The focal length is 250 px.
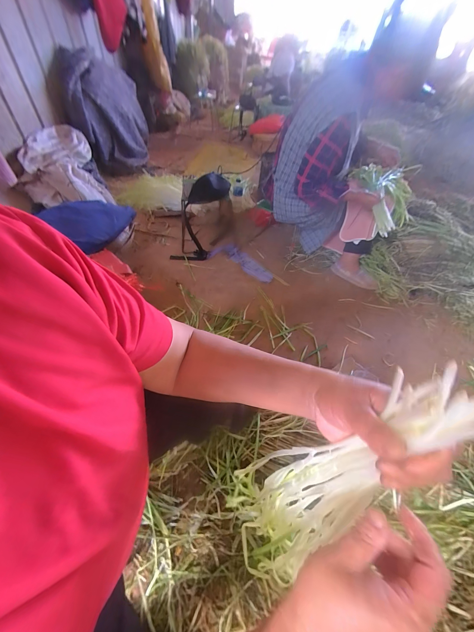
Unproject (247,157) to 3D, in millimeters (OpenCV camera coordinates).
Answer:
(101, -1562, 2462)

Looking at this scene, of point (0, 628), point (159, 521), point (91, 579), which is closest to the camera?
point (0, 628)

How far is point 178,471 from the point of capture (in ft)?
2.21

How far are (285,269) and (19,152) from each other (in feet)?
5.38

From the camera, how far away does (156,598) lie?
54.1 centimetres

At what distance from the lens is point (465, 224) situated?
1.68 meters

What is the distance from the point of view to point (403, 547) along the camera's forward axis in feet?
0.62

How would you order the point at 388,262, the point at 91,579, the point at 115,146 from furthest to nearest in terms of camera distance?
the point at 115,146
the point at 388,262
the point at 91,579

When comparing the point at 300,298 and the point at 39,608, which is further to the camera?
the point at 300,298

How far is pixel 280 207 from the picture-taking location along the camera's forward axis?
46.58 inches

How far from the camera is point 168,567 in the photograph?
0.57 metres

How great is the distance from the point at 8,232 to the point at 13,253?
1.5 cm

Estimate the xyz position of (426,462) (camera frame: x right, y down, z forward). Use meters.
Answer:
(0.123, 0.095, 0.162)

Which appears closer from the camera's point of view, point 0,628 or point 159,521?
point 0,628

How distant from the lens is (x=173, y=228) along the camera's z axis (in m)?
1.51

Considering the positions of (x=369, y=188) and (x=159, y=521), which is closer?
(x=159, y=521)

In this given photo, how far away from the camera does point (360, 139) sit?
3.367 feet

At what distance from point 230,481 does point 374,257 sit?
1.25 meters

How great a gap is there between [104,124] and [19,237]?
2229mm

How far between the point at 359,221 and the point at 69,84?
2.04 metres

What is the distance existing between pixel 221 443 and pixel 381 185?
44.98 inches

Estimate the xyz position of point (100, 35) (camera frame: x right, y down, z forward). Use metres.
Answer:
(-0.983, -2.023, 1.798)

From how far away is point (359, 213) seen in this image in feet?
3.47
